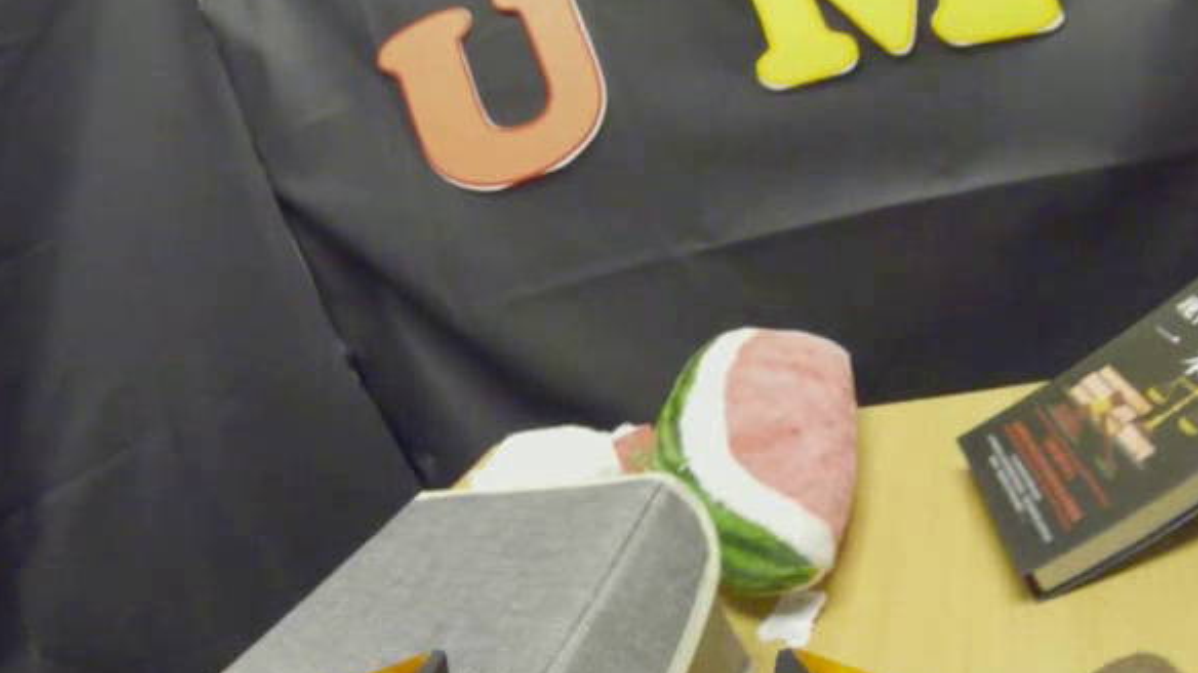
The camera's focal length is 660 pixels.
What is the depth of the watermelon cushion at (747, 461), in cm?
47.6
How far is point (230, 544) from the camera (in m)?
0.818
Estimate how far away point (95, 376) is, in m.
0.705
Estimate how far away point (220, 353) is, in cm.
85.2
